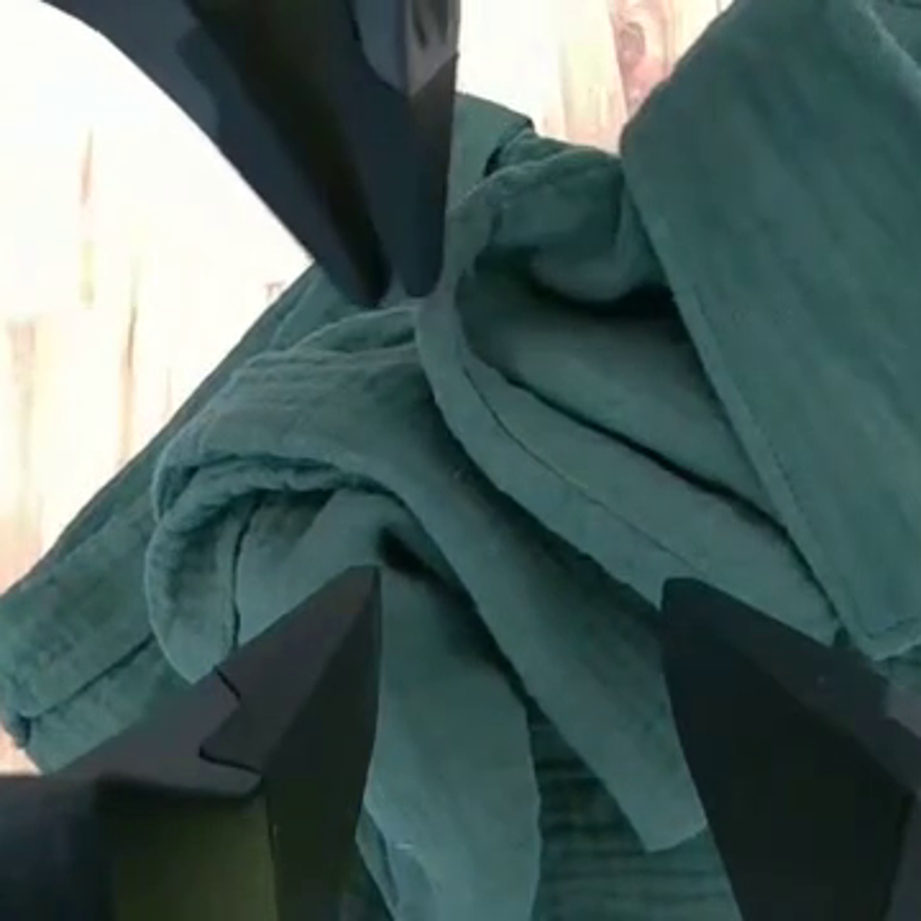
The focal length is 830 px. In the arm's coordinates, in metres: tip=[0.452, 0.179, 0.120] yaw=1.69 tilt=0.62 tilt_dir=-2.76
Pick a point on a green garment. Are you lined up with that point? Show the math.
Green garment: at (766, 372)
Where the gripper would land if it went straight down: (549, 621)
Error right in the picture ≈ 0.038 m
Error up in the picture ≈ 0.040 m
Picture right, in the arm's axes = (cos(yaw), sin(yaw)) = (cos(1.69), sin(1.69)) = (-0.119, 0.993)
Picture up, in the arm's axes = (-sin(yaw), cos(yaw)) = (-0.993, -0.119)
Move = error right × picture right + error up × picture up = 0.038 × (-0.119, 0.993) + 0.040 × (-0.993, -0.119) = (-0.044, 0.033) m
Goal = tip + move = (0.452, 0.179) + (-0.044, 0.033) = (0.408, 0.212) m
Distance to move = √((-0.044)² + 0.033²) = 0.055 m
Lined up (within 0.02 m)? 0.055 ≥ 0.02, so no
